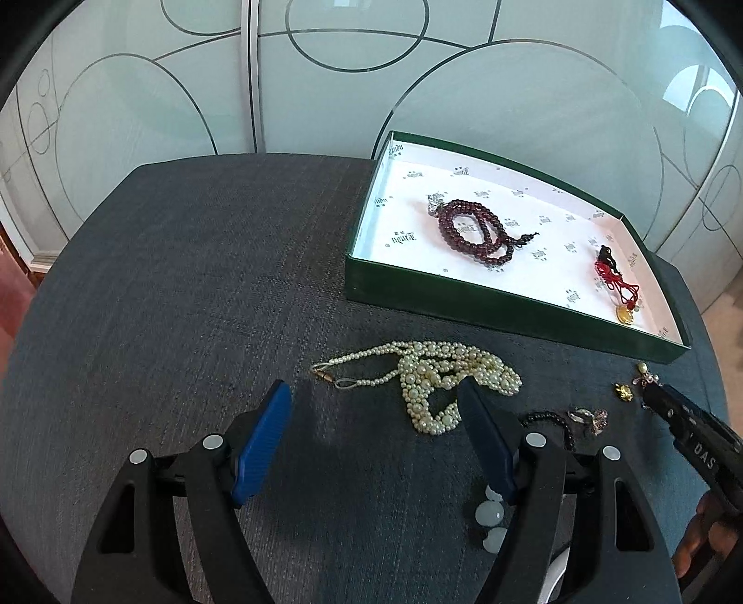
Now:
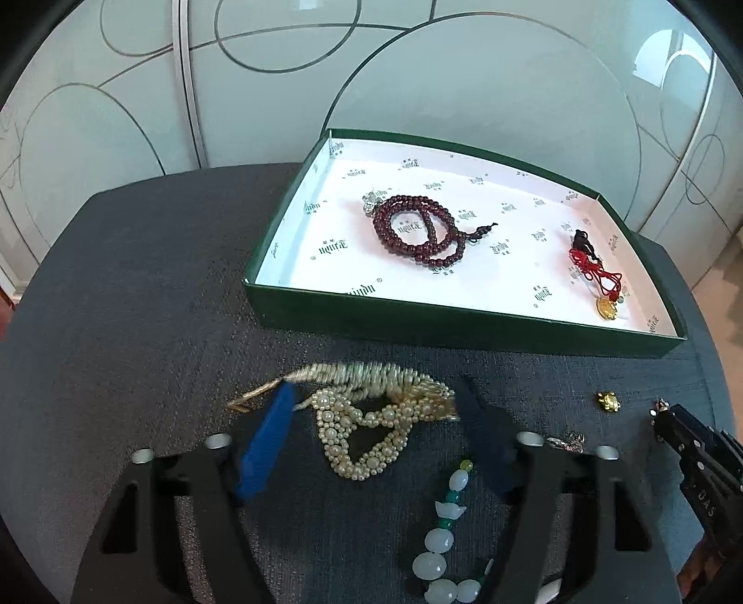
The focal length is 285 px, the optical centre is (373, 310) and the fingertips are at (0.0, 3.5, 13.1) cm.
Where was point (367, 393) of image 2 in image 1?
[442, 361]
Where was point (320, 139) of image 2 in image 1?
[385, 140]
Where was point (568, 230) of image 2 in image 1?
[594, 245]
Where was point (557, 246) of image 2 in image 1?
[585, 258]
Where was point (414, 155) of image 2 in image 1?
[464, 164]
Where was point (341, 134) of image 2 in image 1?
[403, 137]
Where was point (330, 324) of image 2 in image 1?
[410, 301]
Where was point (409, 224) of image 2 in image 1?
[465, 225]
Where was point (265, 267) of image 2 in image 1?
[355, 247]
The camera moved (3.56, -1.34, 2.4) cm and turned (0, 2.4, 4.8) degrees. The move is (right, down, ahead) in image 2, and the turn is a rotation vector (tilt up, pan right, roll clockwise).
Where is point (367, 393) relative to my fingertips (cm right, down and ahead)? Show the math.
In image 1: (442, 361)
Lens distortion: small
Without the rotation = (442, 361) rotated by (0, -2.4, -4.8) degrees = (433, 355)
Parallax in x = 433 − 367 = 66 px
Pixels from centre = 433 − 373 = 60 px
Depth = (focal length × move right − pixels from centre × move ahead) ÷ parallax = (285 × 3.56 − 60 × 2.4) ÷ 66 = (1014.6 − 144) ÷ 66 = 870.6 ÷ 66 = 13.2 cm
Right of the camera = (x − centre x) × depth ÷ focal length = (367 − 373) × 13.2 ÷ 285 = -0.3 cm
Down from the camera = (y − centre y) × depth ÷ focal length = (393 − 310) × 13.2 ÷ 285 = 3.8 cm
From the fingertips = (right, down, depth) − fingertips = (-0.3, 3.8, 13.2) − (0.0, 3.5, 13.1) = (-0.3, 0.3, 0.1) cm
Would the fingertips close on that exact spot? yes
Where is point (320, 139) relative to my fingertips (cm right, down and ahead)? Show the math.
In image 1: (385, 140)
Lens distortion: too large to triangulate
Depth by eye ≈ 21.8 cm
Right of the camera ≈ -4.8 cm
Down from the camera ≈ -15.2 cm
From the fingertips = (right, down, depth) − fingertips = (-4.8, -15.2, 21.8) − (0.0, 3.5, 13.1) = (-4.8, -18.7, 8.7) cm
Would the fingertips close on that exact spot? no
